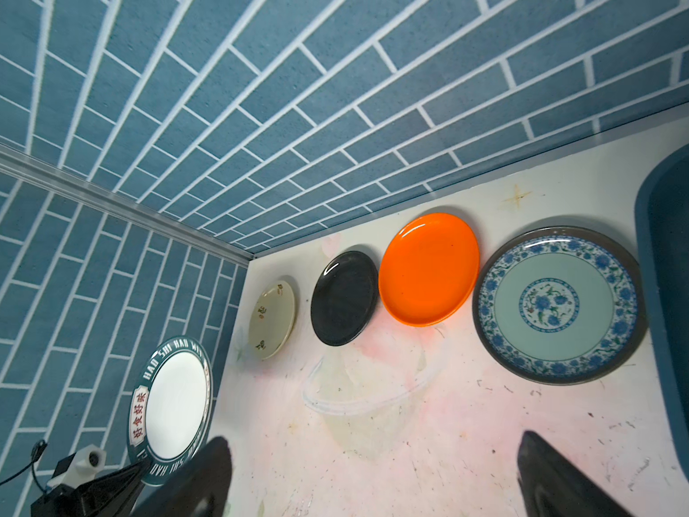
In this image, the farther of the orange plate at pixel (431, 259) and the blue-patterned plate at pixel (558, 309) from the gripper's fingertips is the orange plate.
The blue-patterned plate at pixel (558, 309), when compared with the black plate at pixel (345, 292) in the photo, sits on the right.
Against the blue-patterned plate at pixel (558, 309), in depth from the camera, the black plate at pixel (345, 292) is farther.
